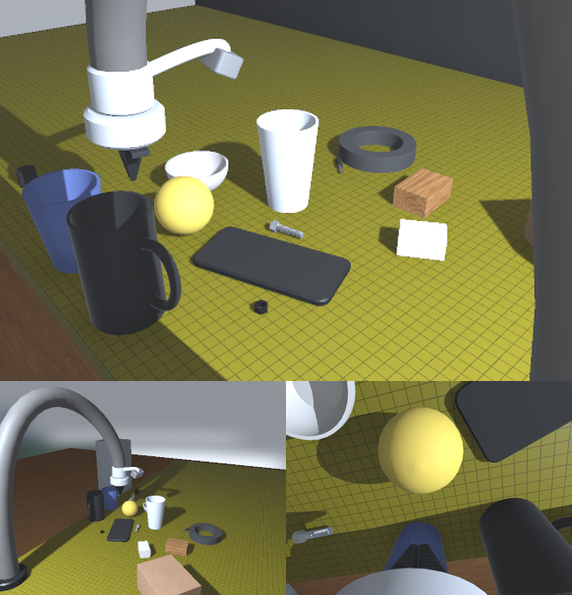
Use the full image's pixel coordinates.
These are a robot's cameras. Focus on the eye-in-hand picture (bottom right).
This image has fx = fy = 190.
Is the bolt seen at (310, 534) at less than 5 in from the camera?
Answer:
no
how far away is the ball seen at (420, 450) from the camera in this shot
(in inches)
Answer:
about 4.9 in
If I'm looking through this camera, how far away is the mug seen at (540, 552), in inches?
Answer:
about 5.7 in
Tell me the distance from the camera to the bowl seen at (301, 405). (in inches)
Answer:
about 6.7 in
